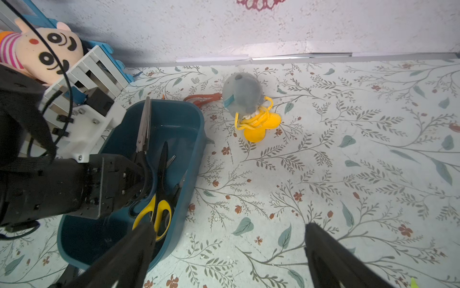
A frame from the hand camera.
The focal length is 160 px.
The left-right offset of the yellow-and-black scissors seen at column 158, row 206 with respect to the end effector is 0.116 m to the left.
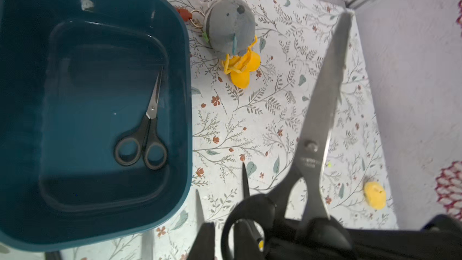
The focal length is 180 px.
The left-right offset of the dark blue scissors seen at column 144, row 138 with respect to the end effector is 0.114 m to the left.
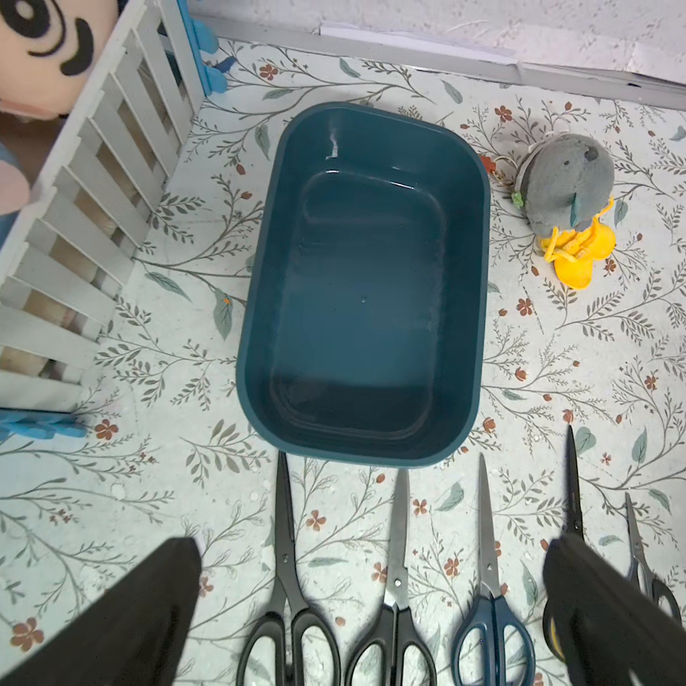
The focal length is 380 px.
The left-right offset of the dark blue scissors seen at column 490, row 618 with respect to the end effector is 0.079 m to the right.
